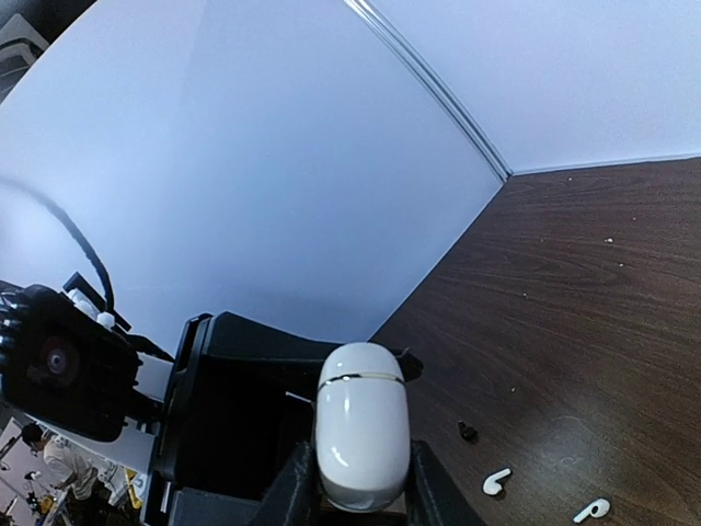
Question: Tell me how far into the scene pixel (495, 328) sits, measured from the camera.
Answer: 47.7 centimeters

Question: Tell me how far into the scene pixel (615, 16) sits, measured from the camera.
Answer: 33.7 centimeters

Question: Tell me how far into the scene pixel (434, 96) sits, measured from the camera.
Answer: 77.1 centimeters

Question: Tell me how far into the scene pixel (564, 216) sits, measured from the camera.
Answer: 52.9 centimeters

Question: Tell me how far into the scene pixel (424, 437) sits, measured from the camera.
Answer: 42.1 centimeters

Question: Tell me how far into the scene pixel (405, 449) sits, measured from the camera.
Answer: 7.6 centimeters

